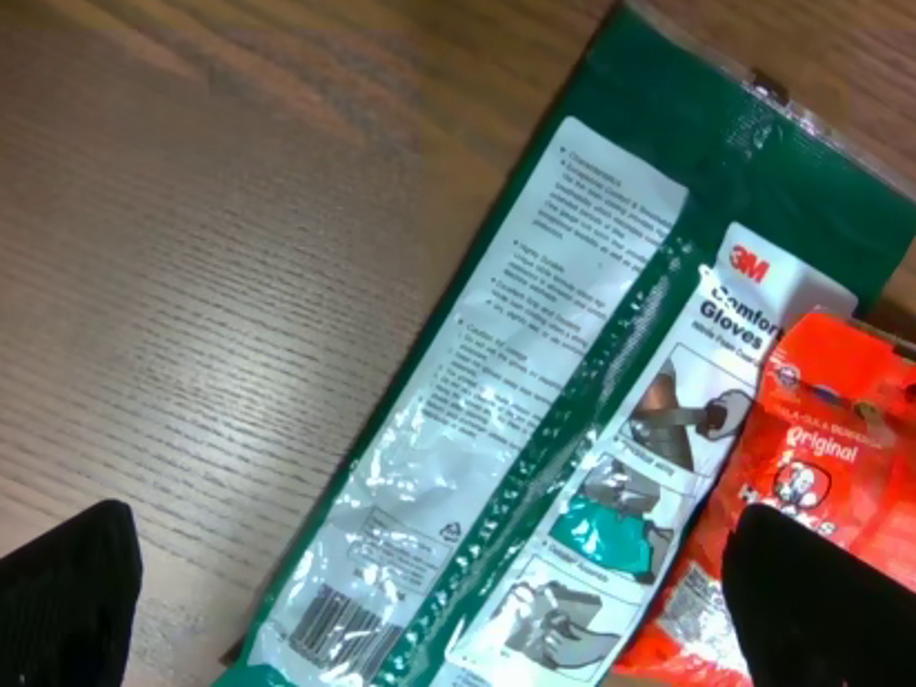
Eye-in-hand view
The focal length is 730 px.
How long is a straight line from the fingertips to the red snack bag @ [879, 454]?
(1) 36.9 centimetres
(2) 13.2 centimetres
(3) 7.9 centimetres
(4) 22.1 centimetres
(4) 22.1 centimetres
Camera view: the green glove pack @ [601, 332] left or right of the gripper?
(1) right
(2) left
(1) right
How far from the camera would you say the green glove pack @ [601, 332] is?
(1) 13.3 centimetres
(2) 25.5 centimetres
(2) 25.5 centimetres
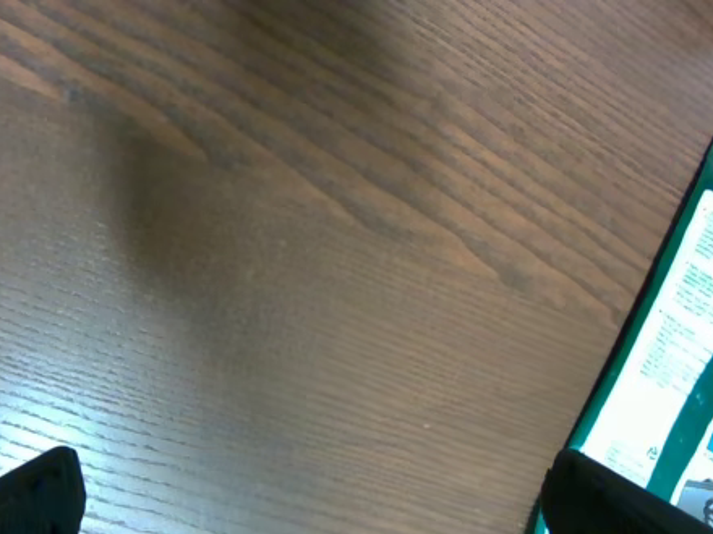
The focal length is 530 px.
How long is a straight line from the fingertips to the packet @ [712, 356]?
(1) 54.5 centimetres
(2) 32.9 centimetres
(2) 32.9 centimetres
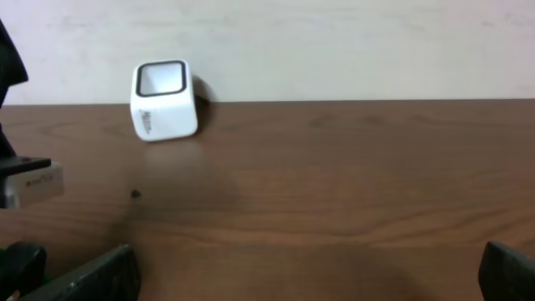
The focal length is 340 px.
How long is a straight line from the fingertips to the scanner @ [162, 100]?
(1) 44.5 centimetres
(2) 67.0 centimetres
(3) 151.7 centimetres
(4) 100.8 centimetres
(1) 44.5 centimetres
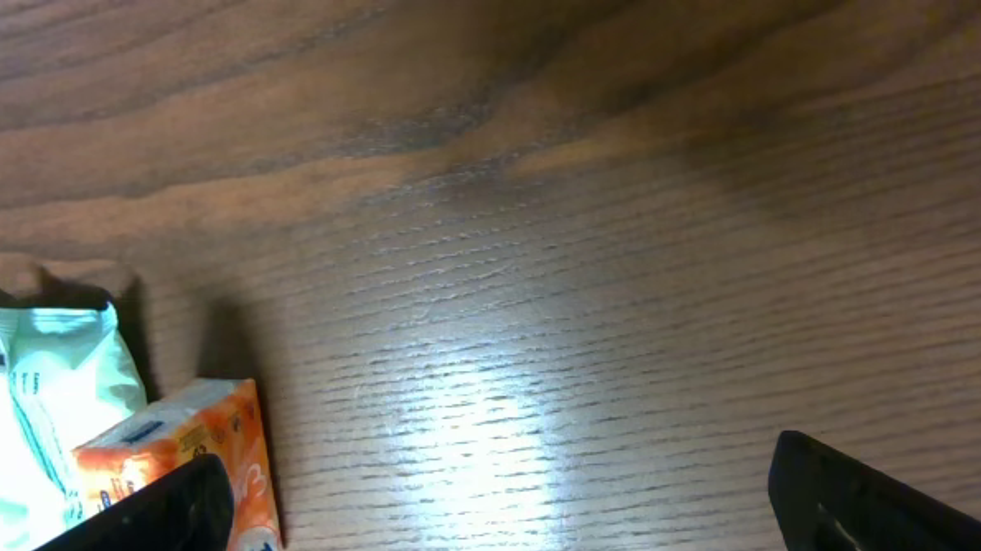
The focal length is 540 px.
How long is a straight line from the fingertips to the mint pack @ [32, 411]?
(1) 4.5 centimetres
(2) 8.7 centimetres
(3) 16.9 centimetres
(3) 16.9 centimetres
